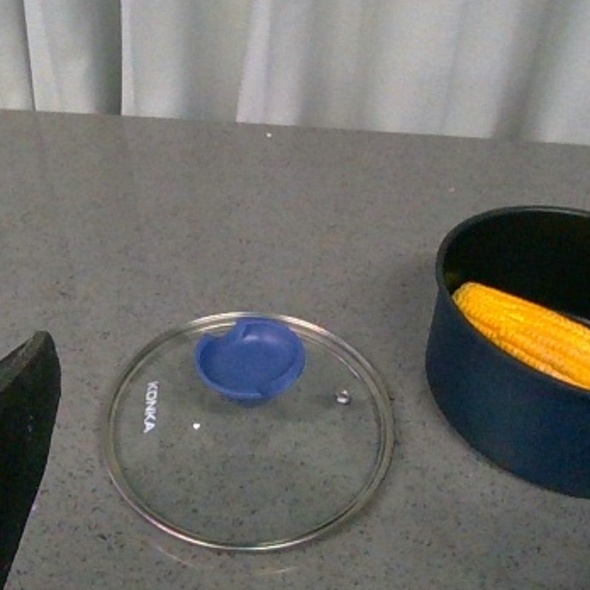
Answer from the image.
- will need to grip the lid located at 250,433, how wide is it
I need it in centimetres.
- 16.4 centimetres.
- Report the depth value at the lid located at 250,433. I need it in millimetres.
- 385 millimetres.
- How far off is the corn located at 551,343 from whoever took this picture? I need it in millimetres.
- 369 millimetres.
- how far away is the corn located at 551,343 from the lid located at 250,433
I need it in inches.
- 6.9 inches.
